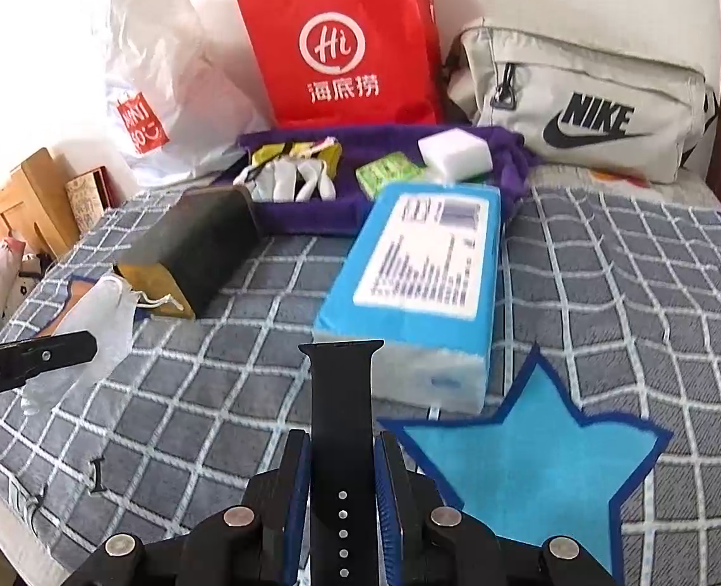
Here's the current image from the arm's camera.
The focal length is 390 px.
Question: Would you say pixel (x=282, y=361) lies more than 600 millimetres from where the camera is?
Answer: no

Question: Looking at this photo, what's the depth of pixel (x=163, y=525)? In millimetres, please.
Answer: Roughly 174 millimetres.

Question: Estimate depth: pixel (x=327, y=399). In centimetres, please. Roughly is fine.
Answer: 13 centimetres, roughly.

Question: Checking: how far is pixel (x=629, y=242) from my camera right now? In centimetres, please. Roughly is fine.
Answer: Estimated at 30 centimetres.

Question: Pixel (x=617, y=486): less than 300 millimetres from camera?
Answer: yes

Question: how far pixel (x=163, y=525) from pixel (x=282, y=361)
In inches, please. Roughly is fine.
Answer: It's about 5 inches.

